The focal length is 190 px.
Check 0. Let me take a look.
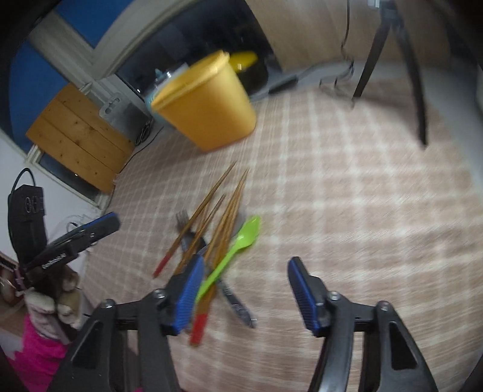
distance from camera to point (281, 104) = 31.2 cm.
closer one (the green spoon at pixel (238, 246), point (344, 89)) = The green spoon at pixel (238, 246).
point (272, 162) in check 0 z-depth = 25.7 cm.
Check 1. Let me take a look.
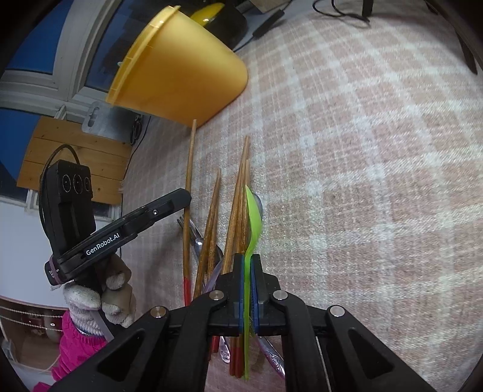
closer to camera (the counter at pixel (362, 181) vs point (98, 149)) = The counter at pixel (362, 181).
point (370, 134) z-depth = 10.2 cm.
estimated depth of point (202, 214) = 21.2 cm.
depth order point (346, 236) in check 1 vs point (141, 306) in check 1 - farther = Point (141, 306) in check 1.
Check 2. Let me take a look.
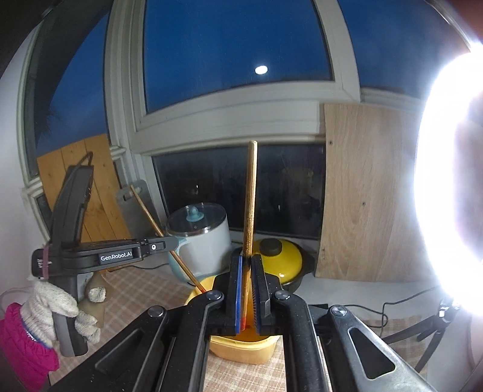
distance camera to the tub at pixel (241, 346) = 18.2 cm.
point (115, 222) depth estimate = 53.4 cm.
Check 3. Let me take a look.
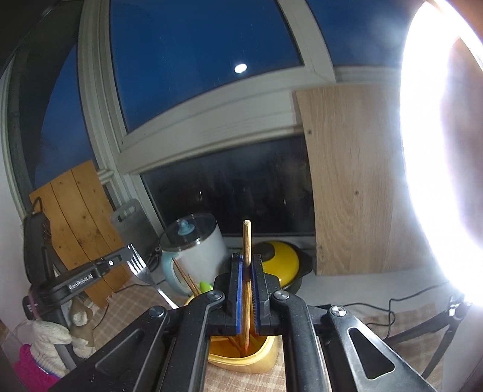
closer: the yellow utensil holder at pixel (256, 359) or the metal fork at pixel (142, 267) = The yellow utensil holder.
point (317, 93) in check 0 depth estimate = 28.1 cm.
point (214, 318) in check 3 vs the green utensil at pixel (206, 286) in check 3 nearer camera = Point (214, 318) in check 3.
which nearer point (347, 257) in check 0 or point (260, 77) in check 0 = Point (347, 257) in check 0.
